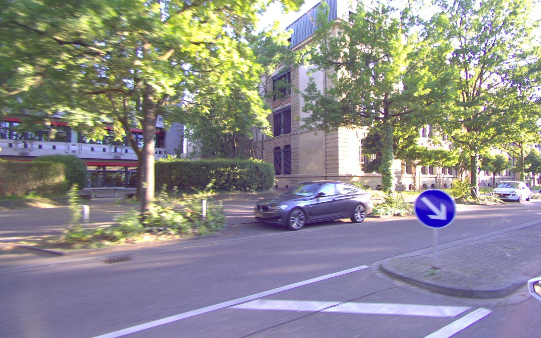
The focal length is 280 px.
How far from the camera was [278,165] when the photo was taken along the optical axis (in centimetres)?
3582

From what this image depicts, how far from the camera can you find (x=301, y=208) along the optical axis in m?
8.86

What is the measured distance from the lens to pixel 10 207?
39.6 feet

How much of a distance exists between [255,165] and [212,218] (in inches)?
456

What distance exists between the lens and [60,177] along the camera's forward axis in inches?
627

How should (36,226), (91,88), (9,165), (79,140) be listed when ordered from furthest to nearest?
(79,140) → (9,165) → (36,226) → (91,88)

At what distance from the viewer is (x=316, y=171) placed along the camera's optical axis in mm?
29539

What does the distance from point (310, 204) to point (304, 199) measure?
0.30 metres

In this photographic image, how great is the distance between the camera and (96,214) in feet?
35.6

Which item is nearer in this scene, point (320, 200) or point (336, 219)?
point (320, 200)

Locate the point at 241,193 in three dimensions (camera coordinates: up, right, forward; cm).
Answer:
(-142, -200, 1799)

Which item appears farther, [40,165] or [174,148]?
[174,148]

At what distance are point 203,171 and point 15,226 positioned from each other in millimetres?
10408

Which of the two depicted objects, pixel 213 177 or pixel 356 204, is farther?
pixel 213 177

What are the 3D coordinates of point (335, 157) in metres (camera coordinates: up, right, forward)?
(1.26, 6.13, 27.20)

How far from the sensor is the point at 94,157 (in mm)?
33115

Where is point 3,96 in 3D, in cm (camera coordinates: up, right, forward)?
(170, -638, 658)

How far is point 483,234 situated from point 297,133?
26.0 m

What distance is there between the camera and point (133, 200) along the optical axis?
14.8m

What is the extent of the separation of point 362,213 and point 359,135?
807 inches

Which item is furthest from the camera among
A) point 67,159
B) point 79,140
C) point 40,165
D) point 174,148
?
point 174,148

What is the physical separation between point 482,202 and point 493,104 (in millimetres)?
5842

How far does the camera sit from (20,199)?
12903mm
